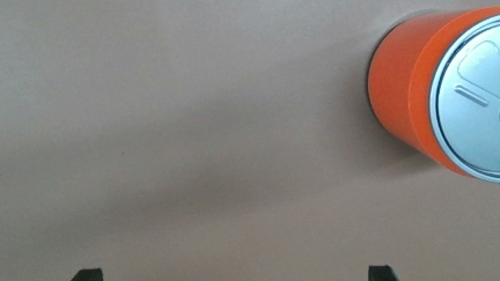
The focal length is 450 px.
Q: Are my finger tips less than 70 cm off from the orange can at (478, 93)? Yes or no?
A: Yes
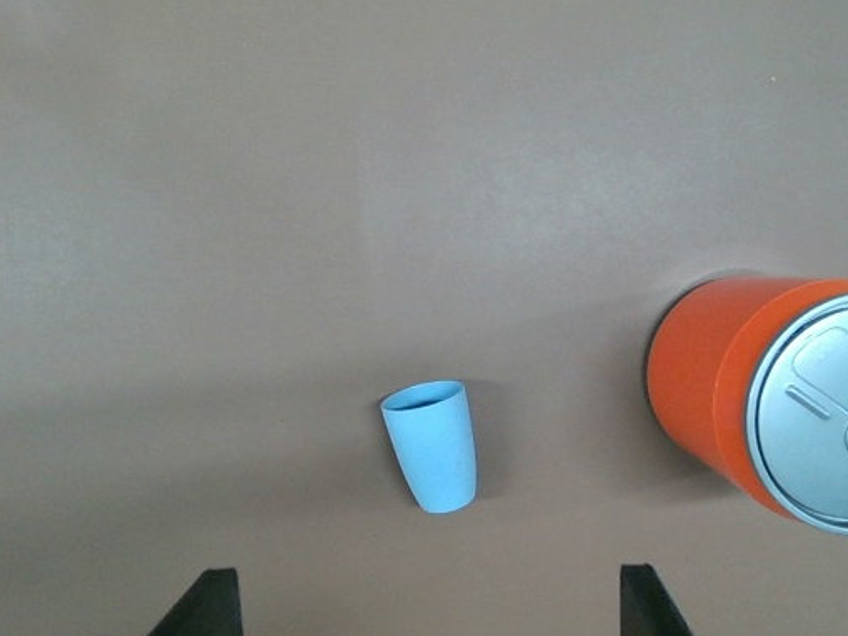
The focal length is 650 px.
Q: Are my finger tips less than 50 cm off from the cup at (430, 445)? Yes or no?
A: Yes
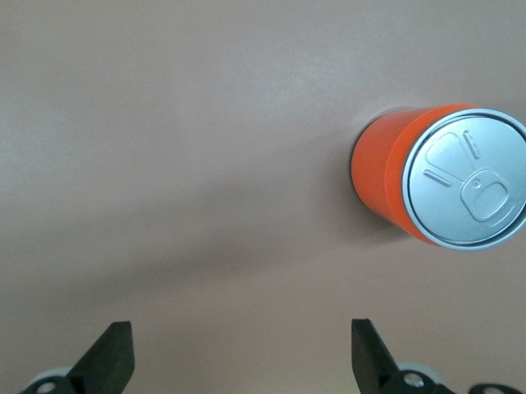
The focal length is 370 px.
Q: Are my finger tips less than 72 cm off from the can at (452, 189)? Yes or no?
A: Yes
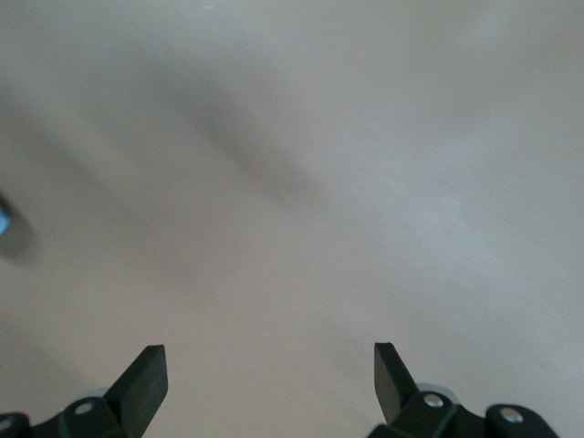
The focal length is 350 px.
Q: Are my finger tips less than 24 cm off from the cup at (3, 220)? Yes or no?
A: No
